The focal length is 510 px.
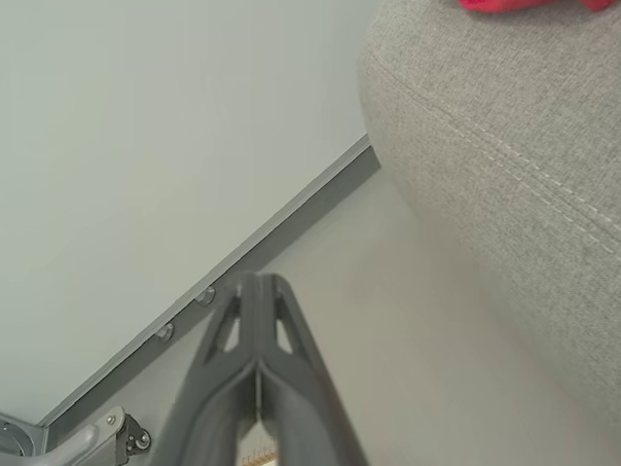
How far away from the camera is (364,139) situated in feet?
2.43

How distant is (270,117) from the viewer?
67.5 cm

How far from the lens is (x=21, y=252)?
66.0 cm

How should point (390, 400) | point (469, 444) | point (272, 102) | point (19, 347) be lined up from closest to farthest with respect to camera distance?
1. point (469, 444)
2. point (390, 400)
3. point (272, 102)
4. point (19, 347)

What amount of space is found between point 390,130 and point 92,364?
0.69 meters

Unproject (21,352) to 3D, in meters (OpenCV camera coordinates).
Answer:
(-0.465, 0.193, 0.753)

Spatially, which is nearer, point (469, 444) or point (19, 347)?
point (469, 444)

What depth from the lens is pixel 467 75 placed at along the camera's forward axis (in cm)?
27.2

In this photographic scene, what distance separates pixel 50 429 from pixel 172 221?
0.51 metres

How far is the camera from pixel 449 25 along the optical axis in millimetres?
294

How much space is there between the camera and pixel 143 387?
0.86m

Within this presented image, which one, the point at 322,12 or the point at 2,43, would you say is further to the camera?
the point at 322,12

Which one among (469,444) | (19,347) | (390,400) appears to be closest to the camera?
(469,444)

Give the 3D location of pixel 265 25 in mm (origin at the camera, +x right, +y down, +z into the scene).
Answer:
(-54, -249, 608)

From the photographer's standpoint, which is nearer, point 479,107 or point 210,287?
point 479,107

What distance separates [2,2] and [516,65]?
51.8cm

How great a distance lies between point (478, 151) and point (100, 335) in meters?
0.71

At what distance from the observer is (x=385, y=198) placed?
29.51 inches

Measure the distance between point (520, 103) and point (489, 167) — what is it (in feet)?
0.10

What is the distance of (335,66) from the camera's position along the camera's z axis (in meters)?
0.67

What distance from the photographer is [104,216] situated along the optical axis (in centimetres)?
67.3

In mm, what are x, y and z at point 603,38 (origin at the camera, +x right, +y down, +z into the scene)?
(115, -77, 215)

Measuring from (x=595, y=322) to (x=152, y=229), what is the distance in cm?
60.7
